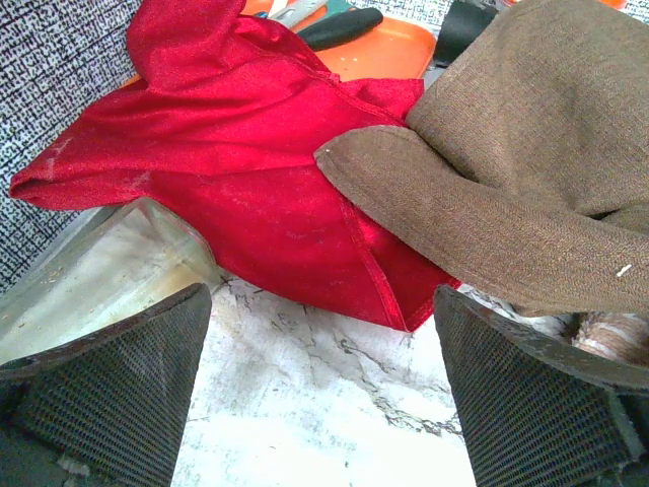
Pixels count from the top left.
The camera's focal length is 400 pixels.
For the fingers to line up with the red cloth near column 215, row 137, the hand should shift 7.5 centimeters left.
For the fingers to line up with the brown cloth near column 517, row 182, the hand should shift 13.1 centimeters right.
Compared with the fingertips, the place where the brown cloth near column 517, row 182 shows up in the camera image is higher.
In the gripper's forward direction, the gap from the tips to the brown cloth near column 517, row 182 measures 11.3 centimeters.
